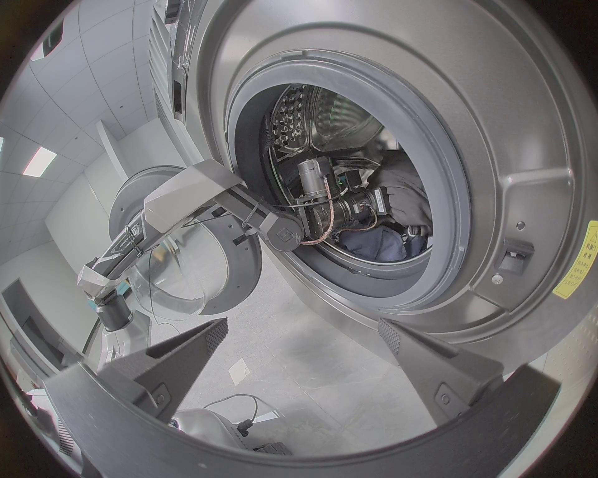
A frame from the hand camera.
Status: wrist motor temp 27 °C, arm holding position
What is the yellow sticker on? The machine's grey front panel
Can you tell me which is farther away, the point at [367, 252] or the point at [385, 304]? The point at [367, 252] is further away.
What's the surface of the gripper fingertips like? The fingertip pads have a fine bumpy, dotted texture.
Distance of the blue garment at [379, 244] from the lens? 29.4 cm.
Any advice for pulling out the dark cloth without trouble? Pull slowly, avoid snagging it
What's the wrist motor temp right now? 27 °C
